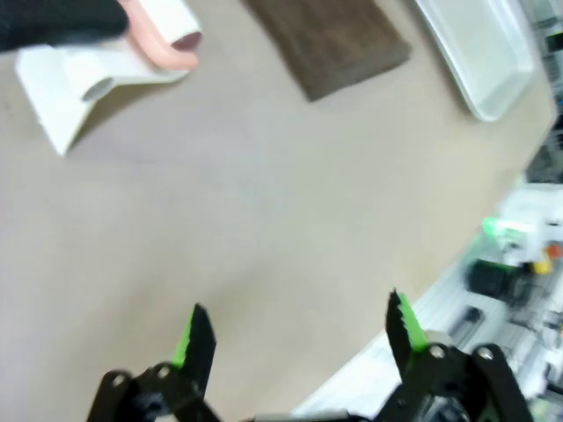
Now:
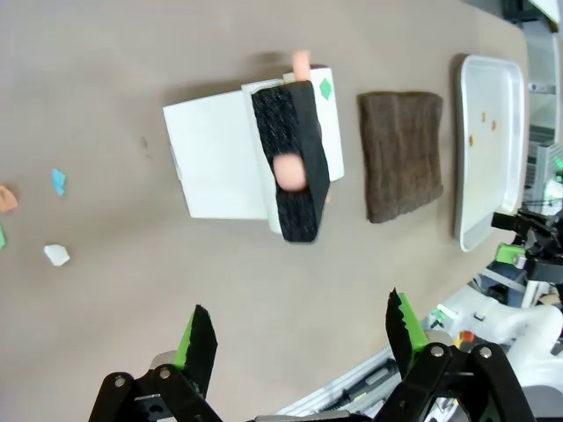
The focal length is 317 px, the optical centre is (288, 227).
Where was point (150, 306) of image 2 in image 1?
[53, 277]
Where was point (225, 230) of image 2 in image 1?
[104, 160]
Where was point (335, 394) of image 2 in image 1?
hidden
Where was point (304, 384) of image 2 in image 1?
[329, 358]
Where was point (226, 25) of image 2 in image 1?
out of view
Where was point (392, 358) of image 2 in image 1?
[474, 306]
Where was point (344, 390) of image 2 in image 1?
hidden
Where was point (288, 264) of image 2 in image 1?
[208, 182]
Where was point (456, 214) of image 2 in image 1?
[452, 80]
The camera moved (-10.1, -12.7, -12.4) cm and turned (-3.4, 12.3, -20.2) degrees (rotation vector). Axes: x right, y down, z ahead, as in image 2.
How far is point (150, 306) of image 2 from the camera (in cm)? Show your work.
Same point in image 1: (53, 277)
Lens distortion: too large to triangulate
Depth by eye ≈ 29.3 cm
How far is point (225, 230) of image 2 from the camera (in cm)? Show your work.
Same point in image 1: (104, 160)
Lens distortion: too large to triangulate
Depth by eye ≈ 31.2 cm
